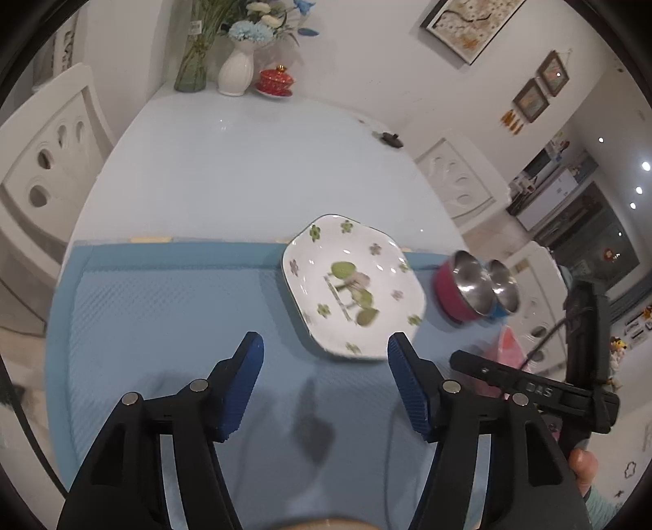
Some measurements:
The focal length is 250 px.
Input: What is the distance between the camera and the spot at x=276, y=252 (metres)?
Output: The estimated depth of the spot at x=276, y=252 from the camera is 0.293 m.
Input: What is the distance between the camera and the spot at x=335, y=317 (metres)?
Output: The estimated depth of the spot at x=335, y=317 from the camera is 0.280 m.
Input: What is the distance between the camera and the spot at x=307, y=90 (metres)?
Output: The estimated depth of the spot at x=307, y=90 from the camera is 0.637 m.
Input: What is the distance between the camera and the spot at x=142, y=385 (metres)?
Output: The estimated depth of the spot at x=142, y=385 from the camera is 0.161 m.
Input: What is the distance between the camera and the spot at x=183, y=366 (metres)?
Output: The estimated depth of the spot at x=183, y=366 from the camera is 0.188 m.
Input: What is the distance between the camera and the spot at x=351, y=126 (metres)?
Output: The estimated depth of the spot at x=351, y=126 from the camera is 0.640 m.
